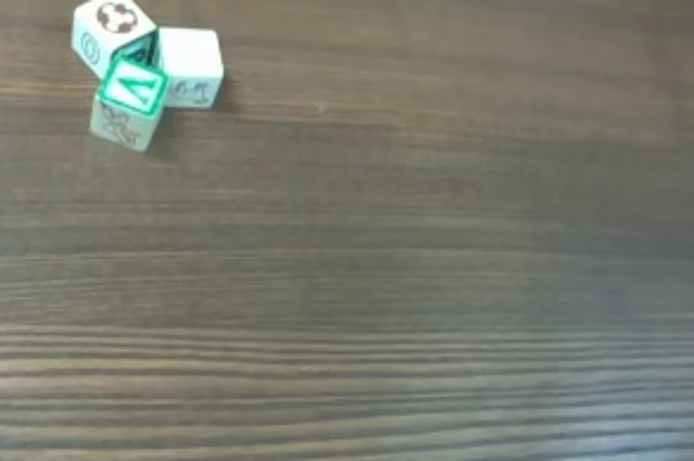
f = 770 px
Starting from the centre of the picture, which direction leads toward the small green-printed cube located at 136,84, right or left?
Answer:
Left
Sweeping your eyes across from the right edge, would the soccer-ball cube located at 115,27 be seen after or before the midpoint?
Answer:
After
